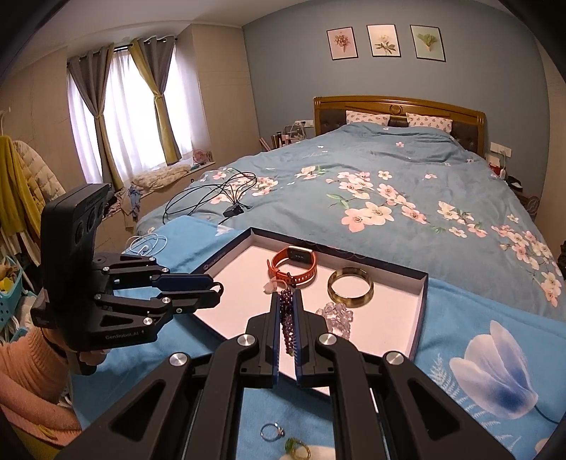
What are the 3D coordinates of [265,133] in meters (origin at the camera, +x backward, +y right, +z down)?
(-2.741, -0.261, -1.559)

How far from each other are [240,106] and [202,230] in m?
2.641

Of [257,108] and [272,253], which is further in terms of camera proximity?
[257,108]

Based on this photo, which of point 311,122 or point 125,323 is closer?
point 125,323

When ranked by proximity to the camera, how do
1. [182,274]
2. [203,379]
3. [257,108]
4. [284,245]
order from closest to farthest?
[203,379], [182,274], [284,245], [257,108]

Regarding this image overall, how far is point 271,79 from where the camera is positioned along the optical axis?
2183mm

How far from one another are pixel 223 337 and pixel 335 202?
471 mm

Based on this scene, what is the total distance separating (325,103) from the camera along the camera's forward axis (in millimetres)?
1969

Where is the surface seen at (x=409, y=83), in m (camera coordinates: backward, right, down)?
(-1.372, 1.184, -1.531)

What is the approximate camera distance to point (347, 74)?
5.499ft

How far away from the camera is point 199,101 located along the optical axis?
6.437 feet

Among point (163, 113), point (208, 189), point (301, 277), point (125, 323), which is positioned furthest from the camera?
point (163, 113)

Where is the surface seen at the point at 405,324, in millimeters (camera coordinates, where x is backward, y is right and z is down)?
(-217, 143, 94)

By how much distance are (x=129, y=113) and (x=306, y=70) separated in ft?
6.744

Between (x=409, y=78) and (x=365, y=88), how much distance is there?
486mm

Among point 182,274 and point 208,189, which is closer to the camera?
point 182,274

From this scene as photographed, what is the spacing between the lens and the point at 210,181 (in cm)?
106.7

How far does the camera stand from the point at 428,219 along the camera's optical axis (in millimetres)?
537

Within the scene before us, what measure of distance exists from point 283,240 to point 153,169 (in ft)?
8.154

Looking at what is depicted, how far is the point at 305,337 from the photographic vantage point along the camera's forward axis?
0.274 feet

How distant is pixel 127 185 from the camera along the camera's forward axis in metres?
1.835

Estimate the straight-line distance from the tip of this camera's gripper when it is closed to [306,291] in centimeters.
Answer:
16.1

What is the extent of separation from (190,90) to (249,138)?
1.083 meters

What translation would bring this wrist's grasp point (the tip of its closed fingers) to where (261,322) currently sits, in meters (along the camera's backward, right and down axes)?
(0.034, -0.011, -0.001)

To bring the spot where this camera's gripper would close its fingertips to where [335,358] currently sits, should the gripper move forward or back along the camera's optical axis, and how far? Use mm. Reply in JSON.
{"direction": "back", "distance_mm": 60}

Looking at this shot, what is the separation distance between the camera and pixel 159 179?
6.225 feet

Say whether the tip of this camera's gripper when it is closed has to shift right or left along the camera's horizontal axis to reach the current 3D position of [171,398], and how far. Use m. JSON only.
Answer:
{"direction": "left", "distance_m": 0.035}
